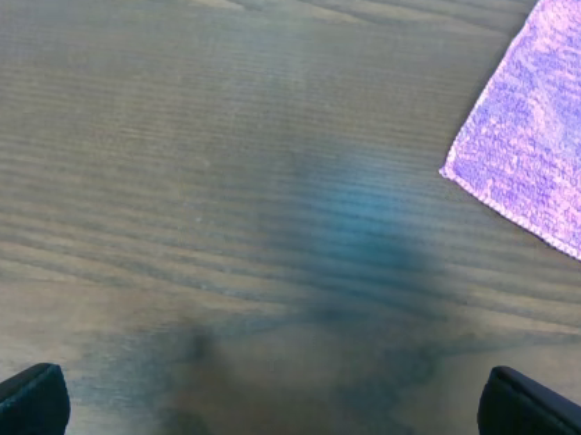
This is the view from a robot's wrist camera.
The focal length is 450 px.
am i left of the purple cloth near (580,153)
Yes
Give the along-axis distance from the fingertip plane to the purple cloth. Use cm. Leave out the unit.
15.0
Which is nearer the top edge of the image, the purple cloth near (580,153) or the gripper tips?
The purple cloth near (580,153)
